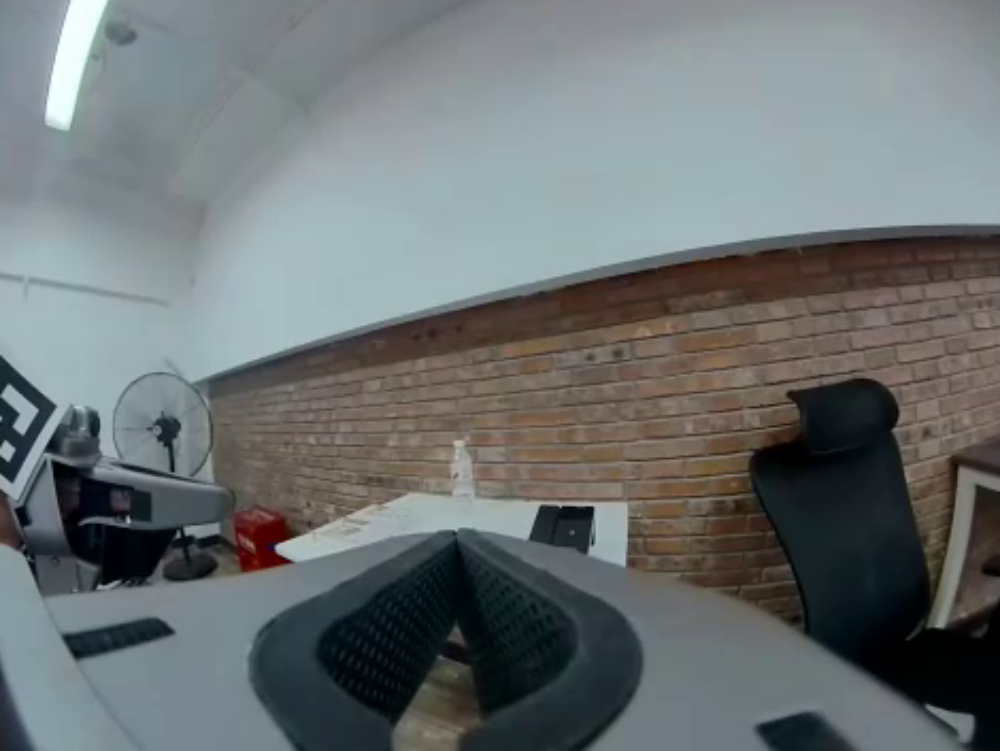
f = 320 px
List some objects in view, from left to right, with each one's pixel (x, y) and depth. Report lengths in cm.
red box: [258, 530], 149.4 cm
clear plastic bottle: [462, 484], 97.1 cm
black plastic object: [554, 524], 60.3 cm

